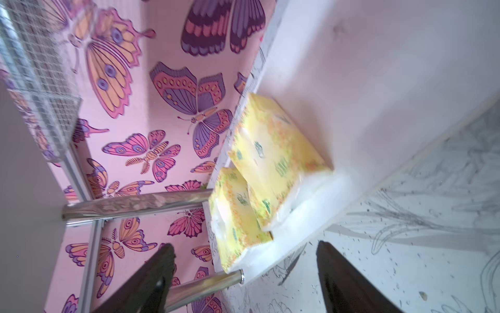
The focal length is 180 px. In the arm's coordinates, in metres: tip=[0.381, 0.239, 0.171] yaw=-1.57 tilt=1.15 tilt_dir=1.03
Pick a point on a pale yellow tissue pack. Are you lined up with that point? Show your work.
Pale yellow tissue pack: pixel (282, 166)
Where the gripper would land, going straight down: (396, 212)
Error right in the picture: about -0.050 m
Error up in the picture: about 0.041 m
Picture right, in the arm's axes = (cos(yaw), sin(yaw)) = (cos(-1.57), sin(-1.57)) = (0.001, -1.000)
Picture up, in the arm's axes = (-sin(yaw), cos(yaw)) = (1.000, 0.001)
Move = error right * picture right + error up * picture up = -0.050 * (0.001, -1.000) + 0.041 * (1.000, 0.001) = (0.041, 0.050) m
New position = tip + move = (0.381, 0.239) + (0.041, 0.050) = (0.422, 0.289) m
Length of the move = sqrt(0.041^2 + 0.050^2) = 0.065 m
Lined up (within 0.02 m)? 0.065 >= 0.02, so no
